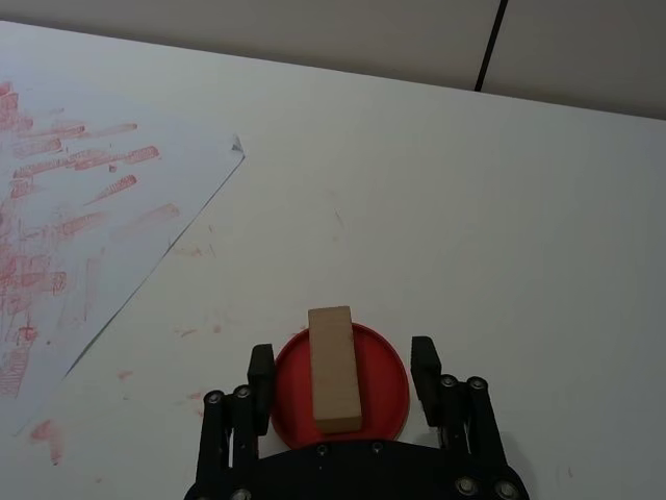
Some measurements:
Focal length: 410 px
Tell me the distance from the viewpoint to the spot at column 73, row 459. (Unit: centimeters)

17.8 centimeters.

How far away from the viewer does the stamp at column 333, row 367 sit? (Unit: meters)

0.172 meters.

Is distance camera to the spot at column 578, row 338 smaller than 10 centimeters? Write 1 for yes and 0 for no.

0

